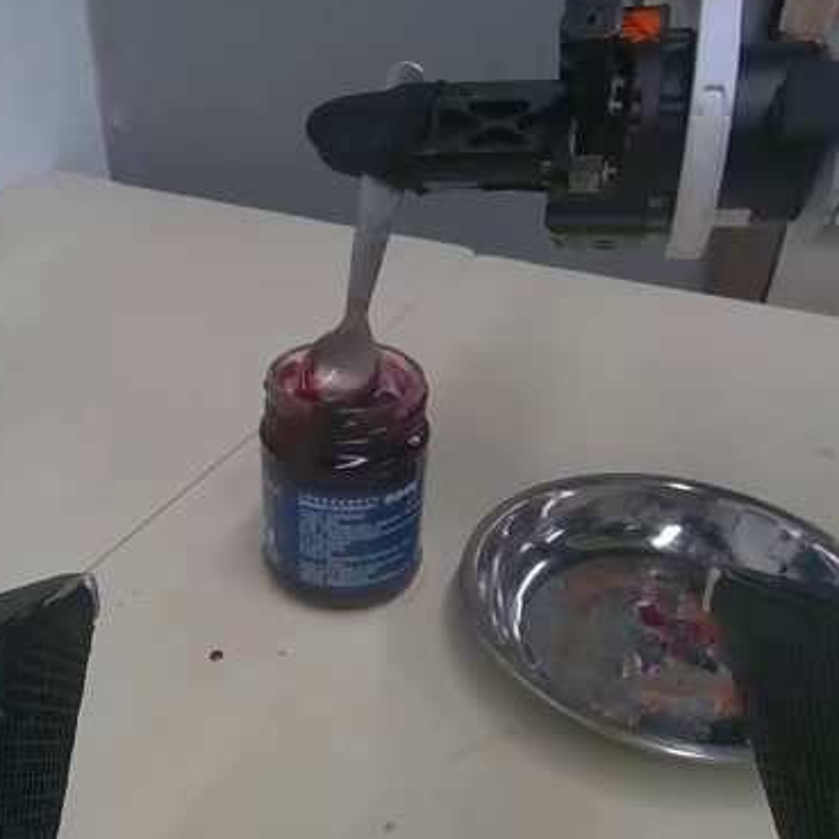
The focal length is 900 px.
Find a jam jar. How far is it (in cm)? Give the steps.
Position in the image: (344, 464)
Opposite edges: (263, 474), (424, 479)
Apparent size = √((424 - 263)² + (479 - 474)²) = 161 px
Physical size ≈ 5.3 cm
Distance = focal length · physical size / apparent size = 900 · 5.3 / 161 = 29.6 cm
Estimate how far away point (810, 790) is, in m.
0.081
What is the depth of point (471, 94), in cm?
24.5
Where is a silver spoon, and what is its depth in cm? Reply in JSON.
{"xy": [339, 369], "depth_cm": 28.5}
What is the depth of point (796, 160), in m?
0.224
